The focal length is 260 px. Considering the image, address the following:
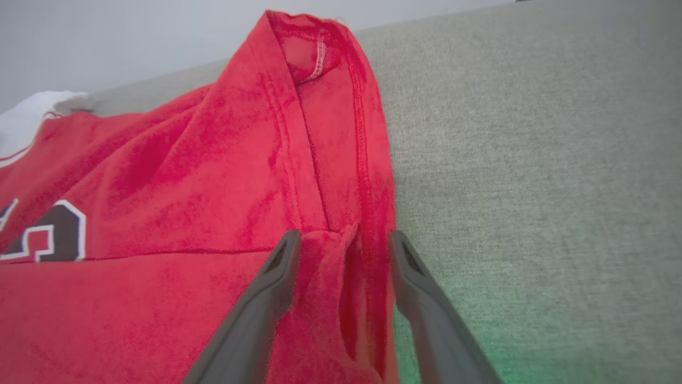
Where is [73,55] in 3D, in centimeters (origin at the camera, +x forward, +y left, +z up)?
(42.1, 45.1, 23.1)

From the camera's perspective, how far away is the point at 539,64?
157 mm

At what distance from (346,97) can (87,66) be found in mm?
547

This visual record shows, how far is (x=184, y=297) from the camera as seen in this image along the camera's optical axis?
11.0 cm

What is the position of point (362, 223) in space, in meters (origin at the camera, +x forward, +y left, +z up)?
(0.116, -0.010, -0.014)

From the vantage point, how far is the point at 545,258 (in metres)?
0.10

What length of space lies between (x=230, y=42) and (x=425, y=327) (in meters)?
0.46

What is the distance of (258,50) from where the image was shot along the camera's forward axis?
161mm

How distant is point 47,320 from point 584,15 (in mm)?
373

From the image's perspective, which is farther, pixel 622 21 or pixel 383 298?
pixel 622 21

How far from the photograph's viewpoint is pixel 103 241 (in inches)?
5.21

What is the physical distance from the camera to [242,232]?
0.406 feet

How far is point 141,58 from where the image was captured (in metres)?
0.43

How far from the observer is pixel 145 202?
0.14 metres

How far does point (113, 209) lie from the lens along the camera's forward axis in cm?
13.9

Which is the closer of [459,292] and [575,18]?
[459,292]

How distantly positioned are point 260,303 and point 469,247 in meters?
0.09

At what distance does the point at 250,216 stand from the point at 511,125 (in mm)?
142

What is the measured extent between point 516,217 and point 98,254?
0.668 ft

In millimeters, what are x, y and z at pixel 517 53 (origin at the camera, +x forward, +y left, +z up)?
(166, -116, 90)

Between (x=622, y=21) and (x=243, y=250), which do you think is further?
(x=622, y=21)
